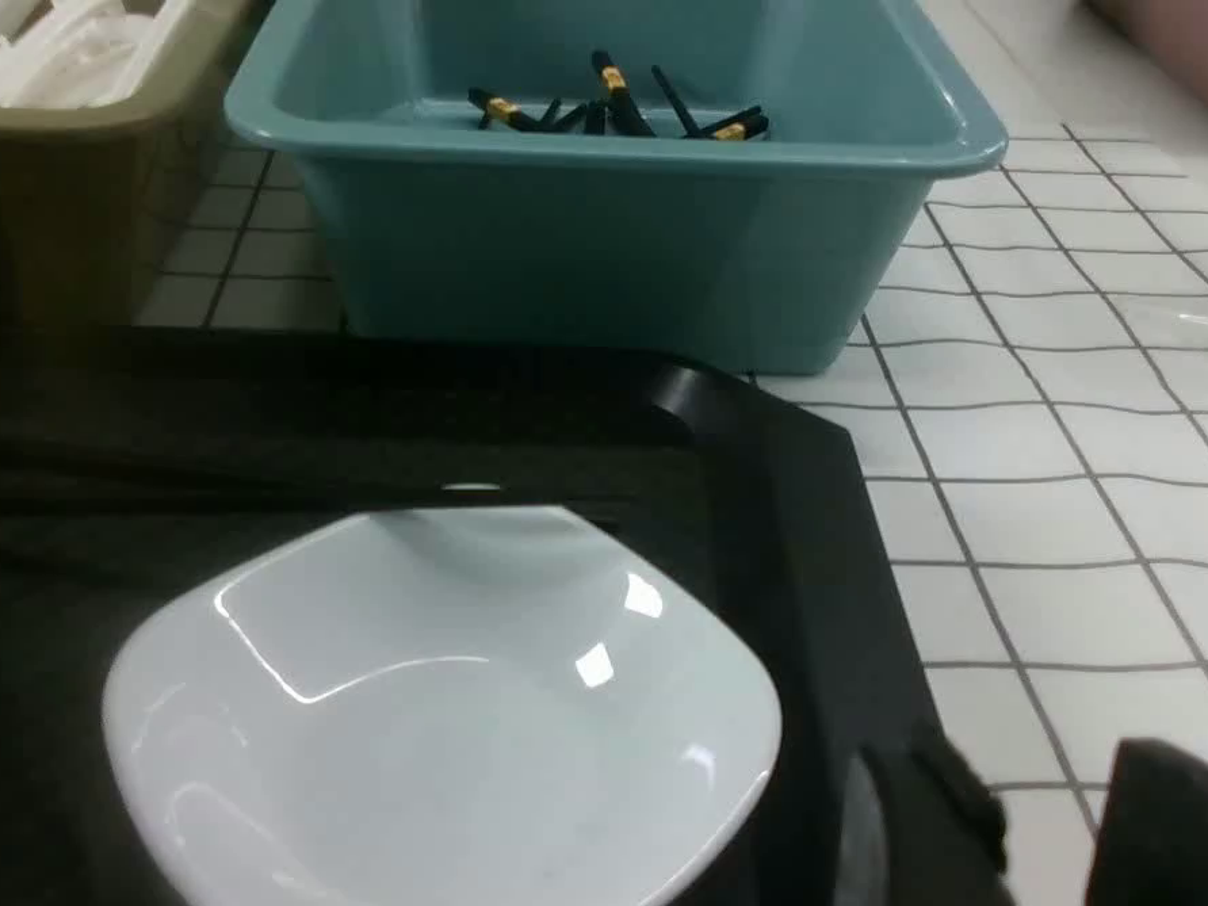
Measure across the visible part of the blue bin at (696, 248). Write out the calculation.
Actual span ≈ 17.8 cm
Opposite edges: (305, 186), (929, 186)
Span in the image = 929 − 305 = 624 px
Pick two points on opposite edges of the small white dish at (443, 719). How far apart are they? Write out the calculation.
Actual span ≈ 13.3 cm
Opposite edges: (106, 741), (778, 741)
Span in the image = 778 − 106 = 672 px
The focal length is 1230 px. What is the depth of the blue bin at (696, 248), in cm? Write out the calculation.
Depth = focal length × actual span ÷ span in the image = 1230 × 17.8 ÷ 624 = 35.1 cm
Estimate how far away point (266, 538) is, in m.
0.336
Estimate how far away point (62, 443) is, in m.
0.360
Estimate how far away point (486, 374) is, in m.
0.390
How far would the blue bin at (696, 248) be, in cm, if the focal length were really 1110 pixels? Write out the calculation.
Depth = focal length × actual span ÷ span in the image = 1110 × 17.8 ÷ 624 = 31.7 cm
